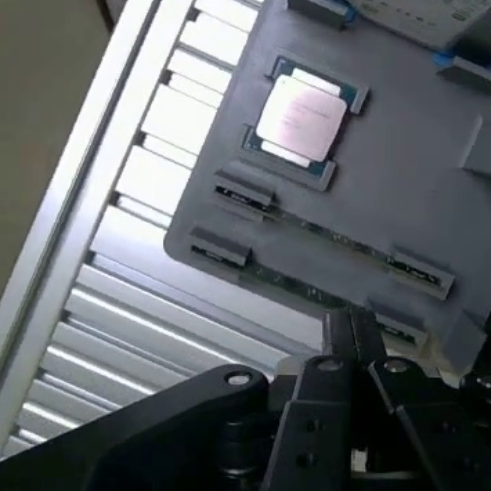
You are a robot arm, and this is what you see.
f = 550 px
For the square silver processor at pixel (302, 115), the width is 4 cm.
